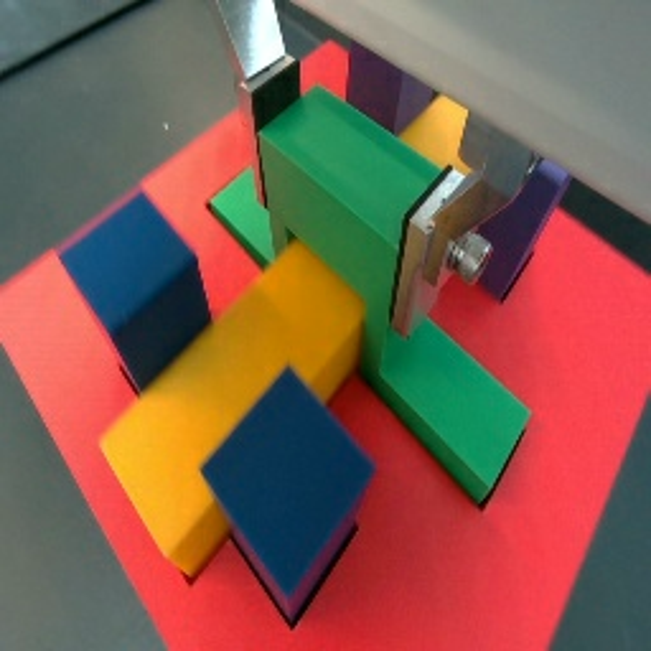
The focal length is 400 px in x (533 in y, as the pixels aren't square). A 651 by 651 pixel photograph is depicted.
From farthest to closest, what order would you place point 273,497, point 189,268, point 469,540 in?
point 469,540, point 189,268, point 273,497

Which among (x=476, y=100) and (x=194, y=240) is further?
(x=194, y=240)

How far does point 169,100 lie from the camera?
12.52 inches

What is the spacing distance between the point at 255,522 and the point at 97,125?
0.303 metres

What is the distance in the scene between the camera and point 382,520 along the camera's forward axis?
0.470ft

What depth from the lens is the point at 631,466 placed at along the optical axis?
21.0 centimetres

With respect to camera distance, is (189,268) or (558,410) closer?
(189,268)

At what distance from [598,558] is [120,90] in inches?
15.63

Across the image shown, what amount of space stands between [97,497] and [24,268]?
0.545 feet

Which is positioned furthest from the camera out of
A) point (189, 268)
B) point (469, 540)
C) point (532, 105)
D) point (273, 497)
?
point (469, 540)

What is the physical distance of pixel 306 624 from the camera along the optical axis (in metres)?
0.129

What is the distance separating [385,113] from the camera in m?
0.182

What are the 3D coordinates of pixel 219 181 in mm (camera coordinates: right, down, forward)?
(-52, -57, 209)

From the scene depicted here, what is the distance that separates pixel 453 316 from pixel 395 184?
0.247 ft

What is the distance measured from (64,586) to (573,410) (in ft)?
0.753

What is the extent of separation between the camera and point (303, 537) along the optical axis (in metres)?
0.088

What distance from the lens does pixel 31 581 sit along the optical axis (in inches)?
7.01

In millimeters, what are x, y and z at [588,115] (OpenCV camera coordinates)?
(40, -23, 58)

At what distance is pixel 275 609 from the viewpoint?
0.130 meters

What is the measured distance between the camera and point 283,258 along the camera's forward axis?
15.2 centimetres

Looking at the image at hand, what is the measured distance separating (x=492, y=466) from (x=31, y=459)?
217mm

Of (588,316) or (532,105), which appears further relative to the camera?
(588,316)

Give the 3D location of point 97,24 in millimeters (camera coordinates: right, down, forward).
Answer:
(-199, -204, 354)
